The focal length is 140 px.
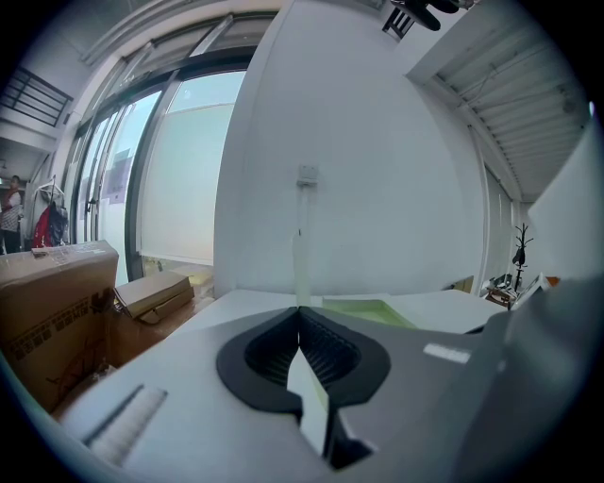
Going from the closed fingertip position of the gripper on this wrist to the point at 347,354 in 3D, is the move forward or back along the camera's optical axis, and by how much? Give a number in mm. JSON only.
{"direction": "back", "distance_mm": 56}

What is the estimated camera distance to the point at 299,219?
1.927ft

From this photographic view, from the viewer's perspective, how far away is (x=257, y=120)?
0.533 metres

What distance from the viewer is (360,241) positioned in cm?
61.9

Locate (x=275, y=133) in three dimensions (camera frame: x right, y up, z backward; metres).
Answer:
(-0.109, 0.475, -0.549)

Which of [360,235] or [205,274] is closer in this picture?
[360,235]

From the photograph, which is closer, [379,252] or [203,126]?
[379,252]

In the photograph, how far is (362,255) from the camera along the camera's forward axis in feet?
2.047

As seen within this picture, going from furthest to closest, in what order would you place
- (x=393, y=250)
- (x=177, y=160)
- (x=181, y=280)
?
(x=177, y=160) → (x=393, y=250) → (x=181, y=280)

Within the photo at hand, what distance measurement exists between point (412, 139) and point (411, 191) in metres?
0.375

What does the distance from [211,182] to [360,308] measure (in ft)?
3.545

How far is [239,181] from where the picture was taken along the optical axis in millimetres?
534

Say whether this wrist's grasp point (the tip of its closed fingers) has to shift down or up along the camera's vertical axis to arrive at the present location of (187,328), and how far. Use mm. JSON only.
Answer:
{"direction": "down", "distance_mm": 181}

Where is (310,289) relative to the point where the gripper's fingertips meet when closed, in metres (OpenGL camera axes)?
(0.039, -0.171, -0.497)

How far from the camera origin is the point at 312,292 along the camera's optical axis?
60.9 cm

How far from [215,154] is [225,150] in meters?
0.472

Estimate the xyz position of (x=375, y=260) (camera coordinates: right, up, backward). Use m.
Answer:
(0.365, -0.107, -0.632)

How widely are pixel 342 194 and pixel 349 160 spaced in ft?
0.576

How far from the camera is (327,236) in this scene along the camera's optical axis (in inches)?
23.76

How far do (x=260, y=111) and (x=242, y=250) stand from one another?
66.1cm

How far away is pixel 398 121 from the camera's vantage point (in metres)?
0.614

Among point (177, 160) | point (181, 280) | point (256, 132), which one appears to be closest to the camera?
point (181, 280)

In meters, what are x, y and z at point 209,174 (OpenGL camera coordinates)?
(-0.622, 0.440, -0.833)

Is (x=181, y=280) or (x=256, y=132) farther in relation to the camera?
(x=256, y=132)

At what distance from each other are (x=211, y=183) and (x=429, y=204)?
1.400m

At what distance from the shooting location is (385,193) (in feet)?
2.042

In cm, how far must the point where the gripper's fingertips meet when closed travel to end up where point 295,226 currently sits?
48.9
